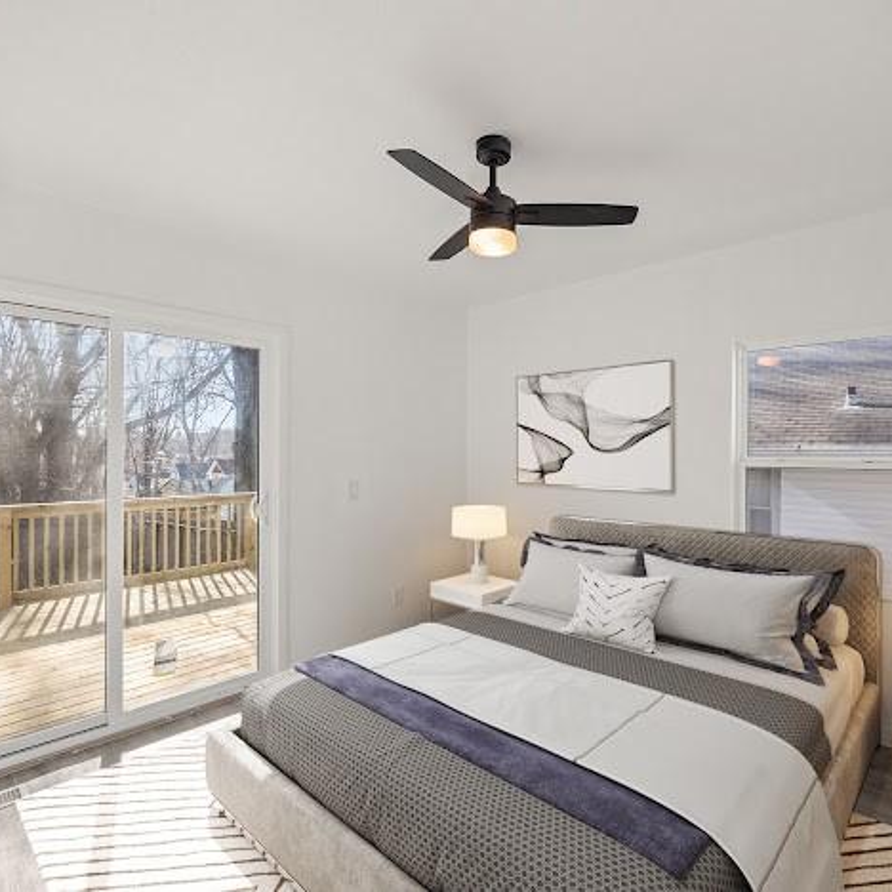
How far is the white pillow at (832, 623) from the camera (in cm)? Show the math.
Edges: (831, 604), (831, 646)
Real size ≈ 19.2 cm
Size in the image = 646 - 604 = 42 px
Focal length ≈ 590 px
Depth = focal length · real size / size in the image = 590 · 19.2 / 42 = 269.7 cm
